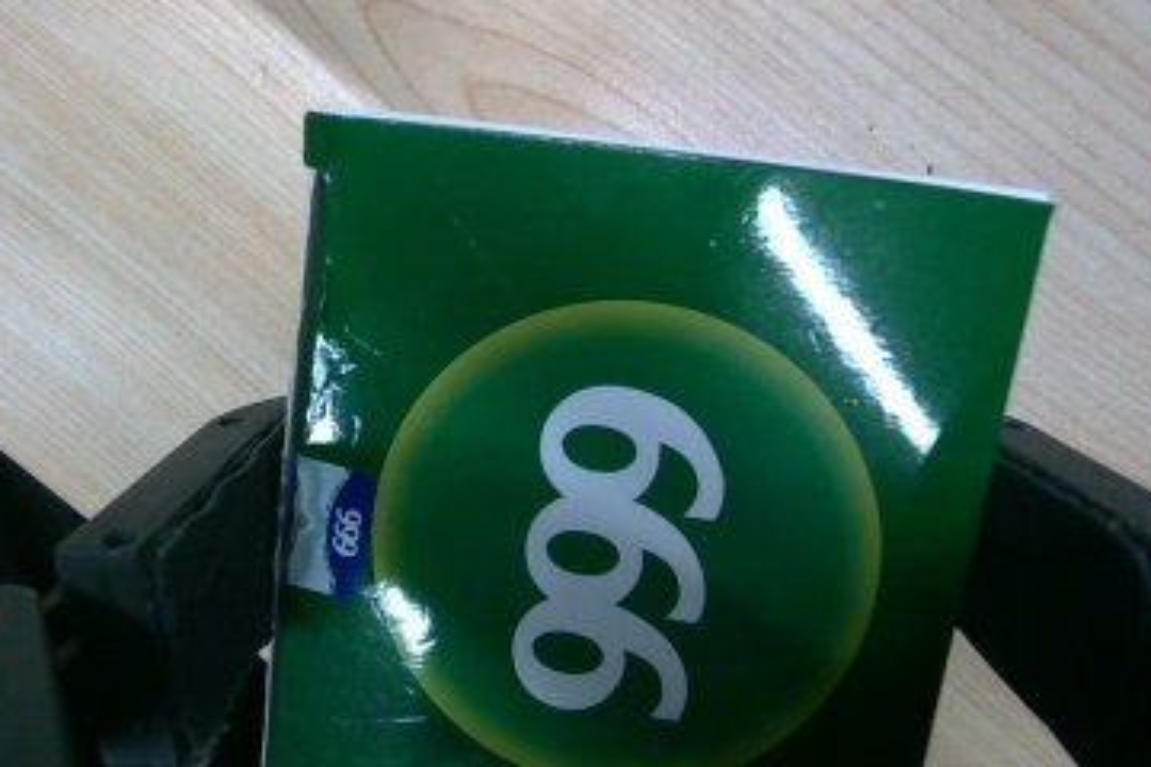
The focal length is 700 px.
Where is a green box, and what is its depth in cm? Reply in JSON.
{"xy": [660, 349], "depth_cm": 7.1}
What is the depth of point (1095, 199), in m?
0.14
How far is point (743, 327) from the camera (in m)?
0.07
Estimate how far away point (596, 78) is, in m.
0.14
